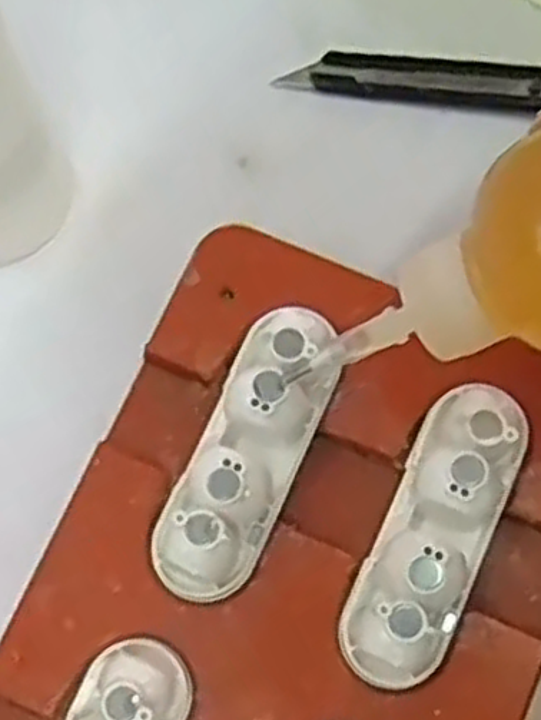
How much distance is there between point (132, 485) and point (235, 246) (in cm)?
5.6

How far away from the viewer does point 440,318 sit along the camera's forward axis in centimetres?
16.4

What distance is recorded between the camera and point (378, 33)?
0.25 m

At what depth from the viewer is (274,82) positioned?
0.25 meters

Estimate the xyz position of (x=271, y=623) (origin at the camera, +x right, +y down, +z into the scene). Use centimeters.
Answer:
(0.0, 5.2, 18.9)

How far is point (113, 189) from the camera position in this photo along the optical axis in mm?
242

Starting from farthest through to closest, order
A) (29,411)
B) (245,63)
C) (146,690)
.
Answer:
(245,63) > (29,411) > (146,690)

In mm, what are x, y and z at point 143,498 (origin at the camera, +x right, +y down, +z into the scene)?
(-26, 29, 200)

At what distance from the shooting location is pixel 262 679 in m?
0.19

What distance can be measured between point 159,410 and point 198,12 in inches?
4.30

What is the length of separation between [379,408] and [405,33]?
0.10 metres

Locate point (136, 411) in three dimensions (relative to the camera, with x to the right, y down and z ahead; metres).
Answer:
(-0.028, 0.011, 0.206)

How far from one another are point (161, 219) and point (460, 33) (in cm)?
8.7

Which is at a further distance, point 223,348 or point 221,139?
point 221,139

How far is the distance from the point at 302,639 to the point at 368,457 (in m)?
0.04

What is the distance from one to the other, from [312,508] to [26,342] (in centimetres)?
8.0

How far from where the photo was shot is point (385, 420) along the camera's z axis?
202mm

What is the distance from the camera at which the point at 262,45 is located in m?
0.25

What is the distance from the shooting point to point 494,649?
188 mm

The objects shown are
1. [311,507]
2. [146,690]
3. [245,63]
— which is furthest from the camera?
[245,63]

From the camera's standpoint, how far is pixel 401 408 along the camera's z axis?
20.2cm

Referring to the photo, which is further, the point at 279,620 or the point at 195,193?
the point at 195,193
